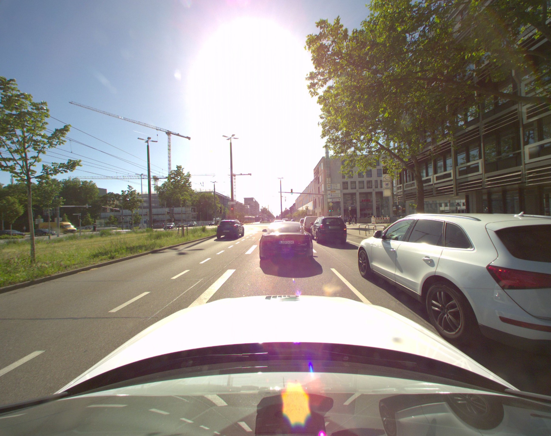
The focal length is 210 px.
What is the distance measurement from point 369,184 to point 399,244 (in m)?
68.3

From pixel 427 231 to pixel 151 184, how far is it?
1445 inches

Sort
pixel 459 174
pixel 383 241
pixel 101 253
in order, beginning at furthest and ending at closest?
pixel 459 174, pixel 101 253, pixel 383 241

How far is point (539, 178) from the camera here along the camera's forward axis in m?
12.5

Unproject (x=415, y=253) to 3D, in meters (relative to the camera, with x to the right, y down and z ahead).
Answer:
(2.17, 0.58, 3.27)

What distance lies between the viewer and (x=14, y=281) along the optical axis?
5.01 metres

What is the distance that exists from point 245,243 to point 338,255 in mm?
6946

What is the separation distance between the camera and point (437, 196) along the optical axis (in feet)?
74.4

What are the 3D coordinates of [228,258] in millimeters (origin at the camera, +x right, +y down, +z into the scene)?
(-2027, 1657, 8272)

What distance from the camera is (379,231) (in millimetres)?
4592

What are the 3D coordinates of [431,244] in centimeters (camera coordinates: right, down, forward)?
(225, 41, 304)

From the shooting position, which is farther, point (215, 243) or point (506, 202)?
point (506, 202)

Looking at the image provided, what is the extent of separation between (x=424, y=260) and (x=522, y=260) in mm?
1042

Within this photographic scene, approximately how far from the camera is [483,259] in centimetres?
226

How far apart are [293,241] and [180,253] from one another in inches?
237

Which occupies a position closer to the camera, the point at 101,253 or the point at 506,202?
the point at 101,253

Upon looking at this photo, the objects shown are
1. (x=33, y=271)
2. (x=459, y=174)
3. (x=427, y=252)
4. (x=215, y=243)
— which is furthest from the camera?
(x=459, y=174)

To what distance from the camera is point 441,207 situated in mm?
67112

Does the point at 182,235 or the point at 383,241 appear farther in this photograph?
the point at 182,235

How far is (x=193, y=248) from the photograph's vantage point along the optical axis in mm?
11278

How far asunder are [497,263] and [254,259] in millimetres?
6821

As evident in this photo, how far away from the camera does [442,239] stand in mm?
2886

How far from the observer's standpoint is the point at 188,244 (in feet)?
43.6
